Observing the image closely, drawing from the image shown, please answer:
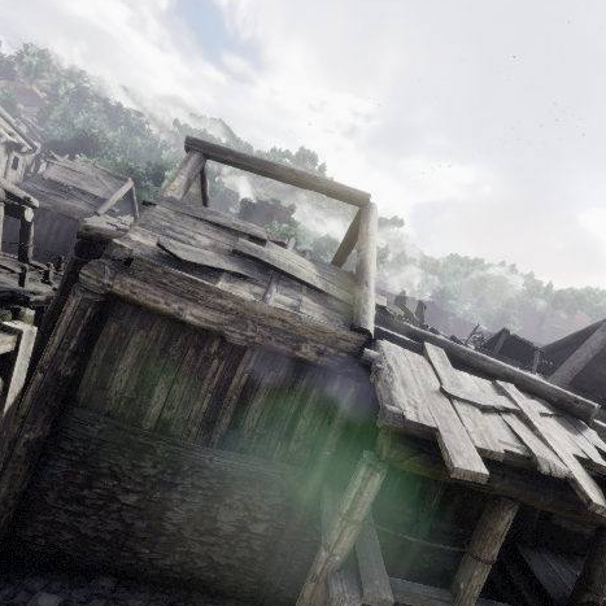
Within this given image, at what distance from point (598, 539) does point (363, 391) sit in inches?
187

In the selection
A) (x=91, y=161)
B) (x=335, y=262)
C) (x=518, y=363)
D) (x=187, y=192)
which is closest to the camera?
(x=187, y=192)

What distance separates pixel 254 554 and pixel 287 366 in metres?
3.92

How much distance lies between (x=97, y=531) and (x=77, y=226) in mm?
24984

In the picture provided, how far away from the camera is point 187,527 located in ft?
26.1

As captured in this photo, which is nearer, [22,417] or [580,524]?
[22,417]

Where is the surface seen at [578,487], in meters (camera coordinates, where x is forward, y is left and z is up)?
(5.13, -3.77, -2.53)

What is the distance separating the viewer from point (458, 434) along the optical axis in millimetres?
5418

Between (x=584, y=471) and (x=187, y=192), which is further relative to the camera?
(x=187, y=192)

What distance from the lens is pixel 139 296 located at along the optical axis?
7.46m

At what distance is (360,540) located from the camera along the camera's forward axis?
654 centimetres

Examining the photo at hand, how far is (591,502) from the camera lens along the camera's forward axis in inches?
191

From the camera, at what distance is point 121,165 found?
39.0m

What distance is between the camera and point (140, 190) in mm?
40038

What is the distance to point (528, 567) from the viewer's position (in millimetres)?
7521

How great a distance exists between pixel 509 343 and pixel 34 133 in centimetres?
5936

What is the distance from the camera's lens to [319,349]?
7.68m

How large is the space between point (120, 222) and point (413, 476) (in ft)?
95.1

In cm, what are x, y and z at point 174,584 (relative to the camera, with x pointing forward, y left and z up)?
(811, 251, -558)

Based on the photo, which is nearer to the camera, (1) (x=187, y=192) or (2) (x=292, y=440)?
(2) (x=292, y=440)

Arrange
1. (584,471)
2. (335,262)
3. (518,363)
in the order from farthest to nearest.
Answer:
(335,262), (518,363), (584,471)

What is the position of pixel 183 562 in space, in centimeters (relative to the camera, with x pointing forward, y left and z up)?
(804, 230, -510)

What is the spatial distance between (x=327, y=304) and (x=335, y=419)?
2.31m
